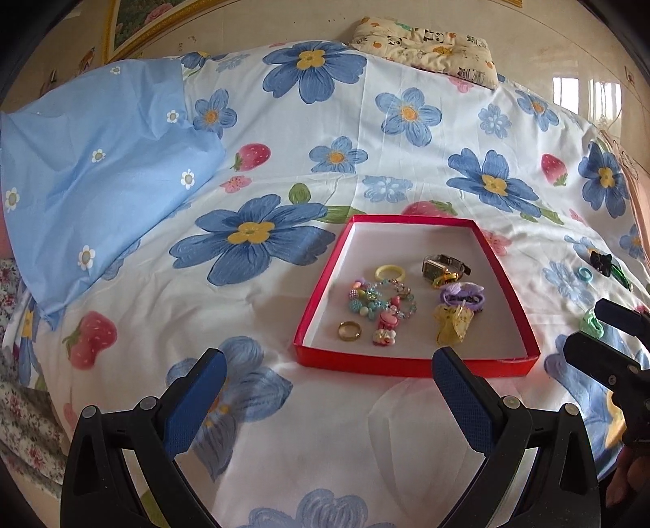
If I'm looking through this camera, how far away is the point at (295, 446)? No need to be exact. 0.14 metres
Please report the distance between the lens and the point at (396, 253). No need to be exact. 0.35 metres
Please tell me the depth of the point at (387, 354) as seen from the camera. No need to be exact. 0.21 metres
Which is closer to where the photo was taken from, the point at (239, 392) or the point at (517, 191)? The point at (239, 392)
